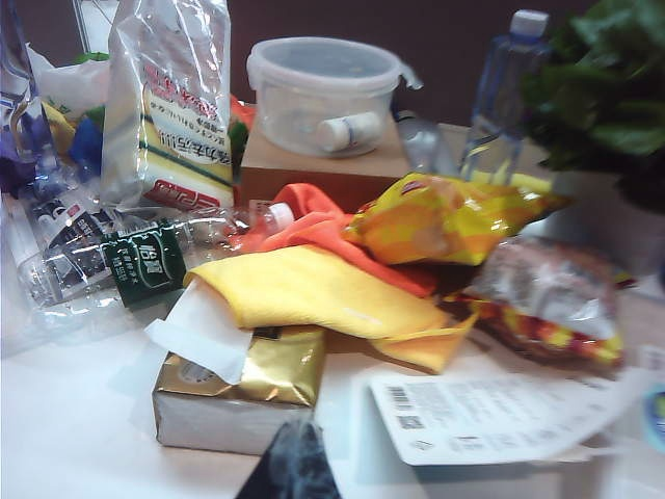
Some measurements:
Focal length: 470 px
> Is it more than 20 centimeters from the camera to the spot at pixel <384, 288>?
Yes.
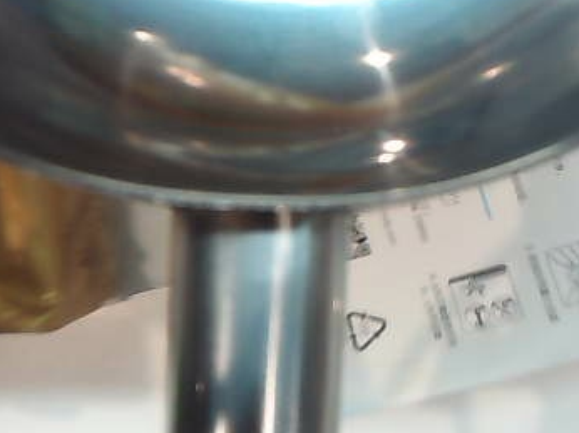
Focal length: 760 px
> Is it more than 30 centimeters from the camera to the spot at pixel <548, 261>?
No.
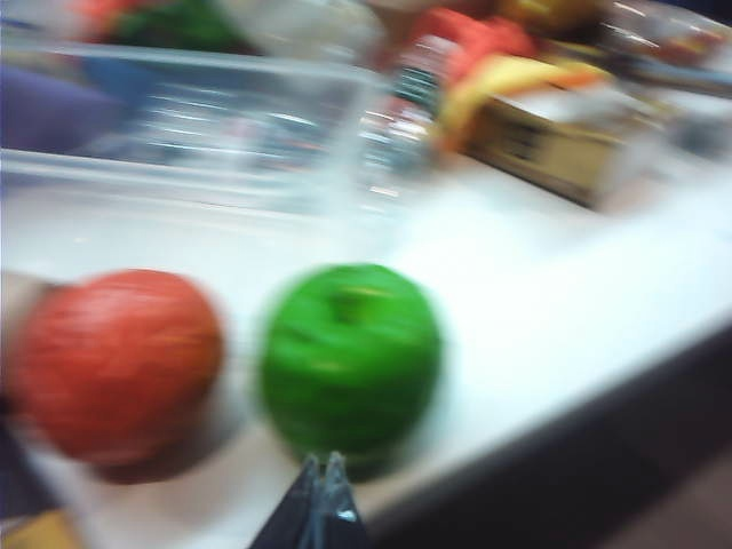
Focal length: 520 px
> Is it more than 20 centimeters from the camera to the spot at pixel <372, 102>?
Yes.
